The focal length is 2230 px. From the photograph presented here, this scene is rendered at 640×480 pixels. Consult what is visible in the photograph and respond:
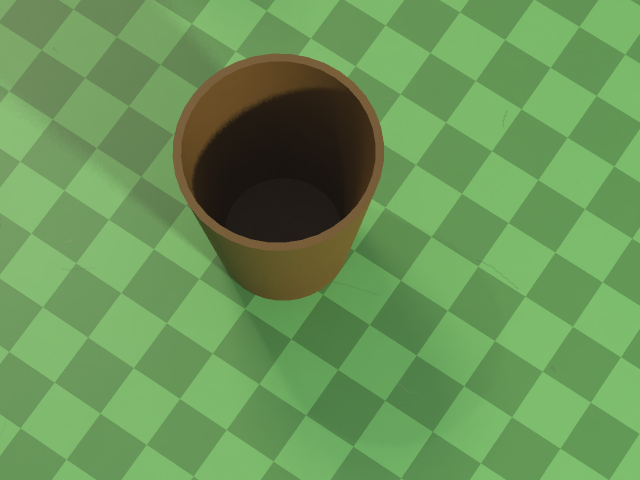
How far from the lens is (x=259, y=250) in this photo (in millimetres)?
775

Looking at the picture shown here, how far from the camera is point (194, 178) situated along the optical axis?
0.809 meters

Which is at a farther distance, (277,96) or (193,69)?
(193,69)

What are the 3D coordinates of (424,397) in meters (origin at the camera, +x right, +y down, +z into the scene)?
(0.040, 0.060, 0.851)

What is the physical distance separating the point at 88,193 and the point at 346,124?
12.2 cm

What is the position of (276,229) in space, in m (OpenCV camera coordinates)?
(-0.017, -0.004, 0.869)

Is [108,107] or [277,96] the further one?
[108,107]

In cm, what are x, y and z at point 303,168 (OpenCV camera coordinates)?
(-0.6, -2.8, 86.6)

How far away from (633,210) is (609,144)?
0.029m

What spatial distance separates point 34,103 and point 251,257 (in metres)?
0.148

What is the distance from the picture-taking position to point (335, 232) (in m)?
0.775

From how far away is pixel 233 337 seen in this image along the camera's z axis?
2.818ft

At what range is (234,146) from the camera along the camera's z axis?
0.839 metres

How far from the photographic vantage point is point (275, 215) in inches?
34.29

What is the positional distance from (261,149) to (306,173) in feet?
0.083

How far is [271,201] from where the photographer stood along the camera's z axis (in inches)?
34.36

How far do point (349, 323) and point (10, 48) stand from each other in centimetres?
17.9

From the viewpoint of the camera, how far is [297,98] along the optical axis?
32.22 inches

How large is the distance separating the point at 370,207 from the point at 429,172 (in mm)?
28

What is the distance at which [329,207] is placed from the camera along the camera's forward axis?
0.872 meters
